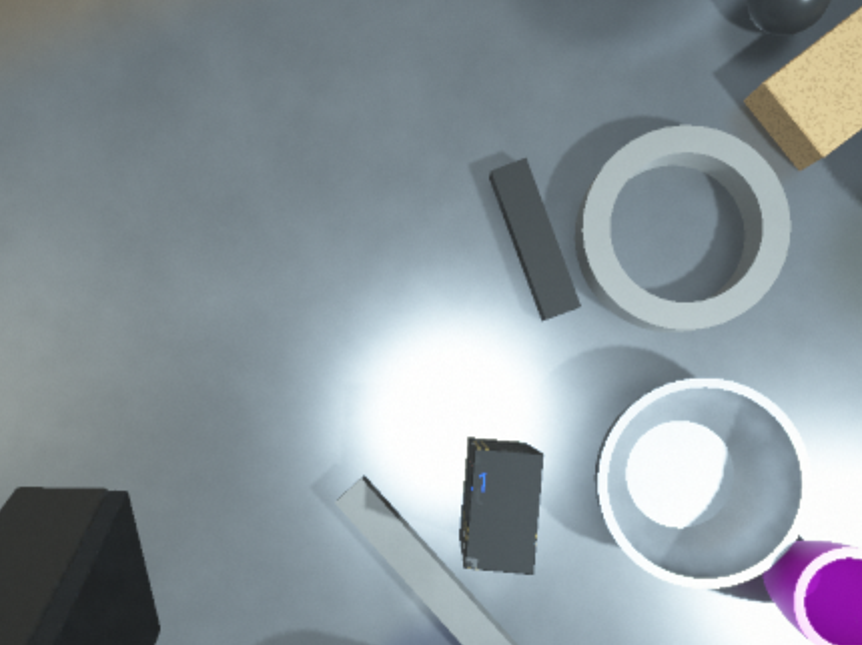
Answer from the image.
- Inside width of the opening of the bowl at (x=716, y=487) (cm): 9 cm
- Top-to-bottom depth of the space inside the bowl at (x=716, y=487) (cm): 4 cm
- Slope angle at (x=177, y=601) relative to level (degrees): 0°
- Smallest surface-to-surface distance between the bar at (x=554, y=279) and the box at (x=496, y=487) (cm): 7 cm
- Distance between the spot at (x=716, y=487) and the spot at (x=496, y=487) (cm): 14 cm
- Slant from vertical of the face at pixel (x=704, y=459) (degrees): 90°
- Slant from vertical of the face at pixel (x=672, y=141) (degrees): 89°
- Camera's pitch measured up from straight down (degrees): 5°
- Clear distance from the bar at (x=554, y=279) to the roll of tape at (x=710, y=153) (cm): 1 cm
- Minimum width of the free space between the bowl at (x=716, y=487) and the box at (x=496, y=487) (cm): 3 cm
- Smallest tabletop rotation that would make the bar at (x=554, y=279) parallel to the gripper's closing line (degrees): 70°
